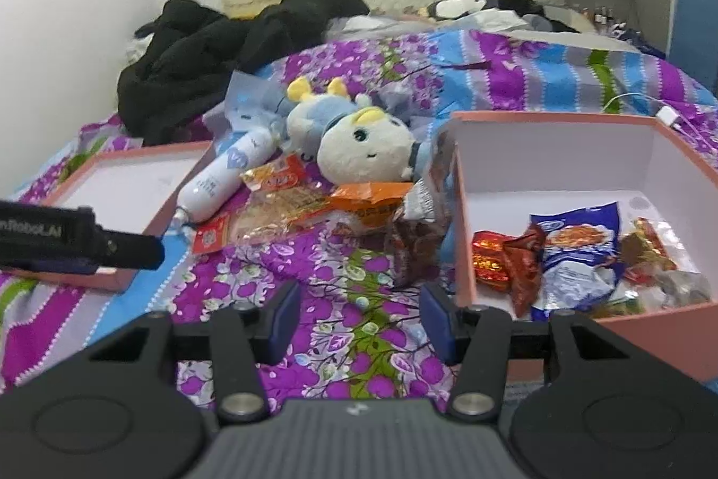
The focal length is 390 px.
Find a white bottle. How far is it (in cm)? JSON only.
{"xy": [209, 190], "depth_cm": 53.1}
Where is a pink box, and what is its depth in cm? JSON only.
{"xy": [519, 163], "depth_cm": 50.5}
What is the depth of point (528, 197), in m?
0.512
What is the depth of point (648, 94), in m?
0.684
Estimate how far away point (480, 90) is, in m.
0.734
